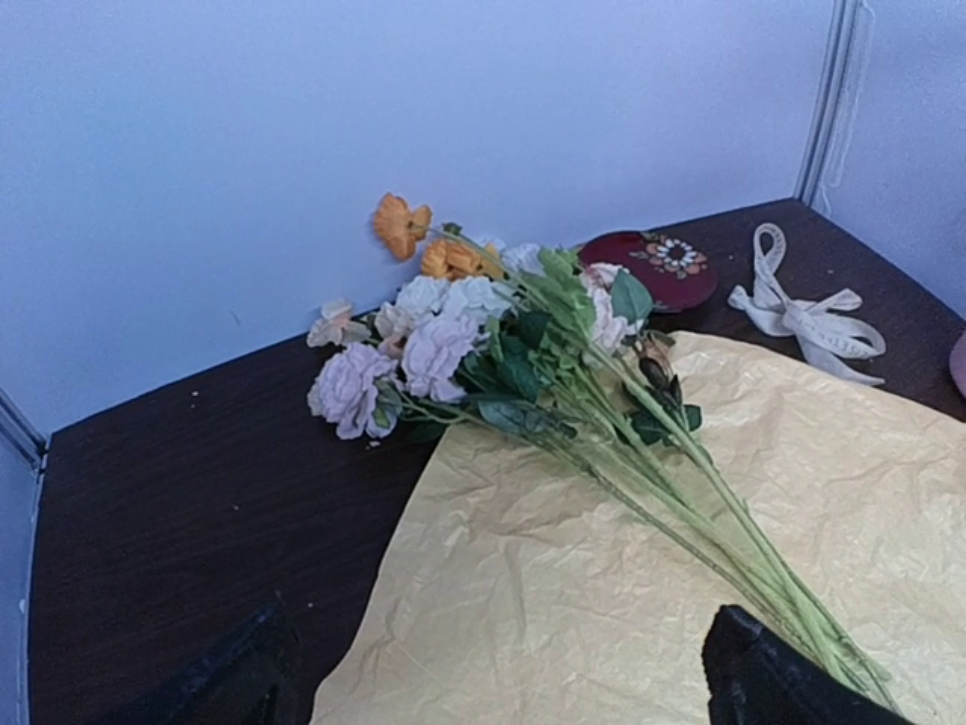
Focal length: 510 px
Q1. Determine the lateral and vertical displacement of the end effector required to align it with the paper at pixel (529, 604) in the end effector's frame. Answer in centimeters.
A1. 1.8 centimeters right, 17.1 centimeters down

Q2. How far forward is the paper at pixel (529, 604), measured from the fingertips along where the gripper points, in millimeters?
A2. 154 millimeters

